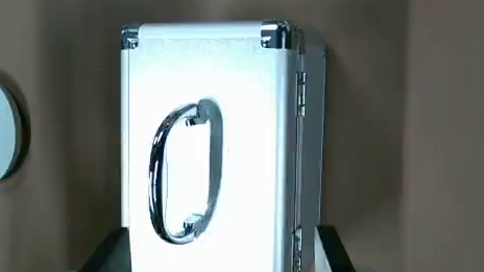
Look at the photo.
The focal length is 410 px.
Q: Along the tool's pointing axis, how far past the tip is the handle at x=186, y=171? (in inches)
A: ~7.0 in
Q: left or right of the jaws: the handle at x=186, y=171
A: left
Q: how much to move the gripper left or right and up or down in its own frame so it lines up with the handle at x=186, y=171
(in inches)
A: 1.7 in to the left; 1.1 in down
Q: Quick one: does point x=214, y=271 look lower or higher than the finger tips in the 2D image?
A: lower
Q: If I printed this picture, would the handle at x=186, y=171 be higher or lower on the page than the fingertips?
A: higher
